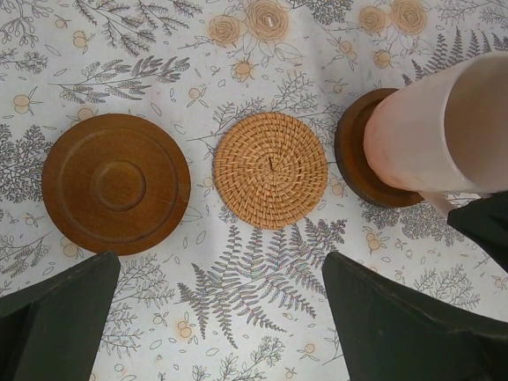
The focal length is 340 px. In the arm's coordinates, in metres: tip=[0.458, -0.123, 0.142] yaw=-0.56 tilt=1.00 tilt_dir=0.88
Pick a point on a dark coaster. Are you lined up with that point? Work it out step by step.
Dark coaster: pixel (117, 180)
Where the gripper would land if lowered vertically: (190, 257)
Offset right in the picture ≈ -0.058 m
Offset up in the picture ≈ 0.058 m
Picture right, in the arm's axes = (cos(yaw), sin(yaw)) = (cos(-0.56), sin(-0.56)) = (0.847, -0.531)
Picture up, in the arm's axes = (-sin(yaw), cos(yaw)) = (0.531, 0.847)
Move = offset right * picture right + offset up * picture up = -0.058 * (0.847, -0.531) + 0.058 * (0.531, 0.847) = (-0.018, 0.080) m
Target = tip + move = (0.458, -0.123) + (-0.018, 0.080) = (0.440, -0.043) m
Length of the move = sqrt((-0.018)^2 + 0.080^2) = 0.082 m
Lined up (within 0.02 m)? 0.082 >= 0.02, so no
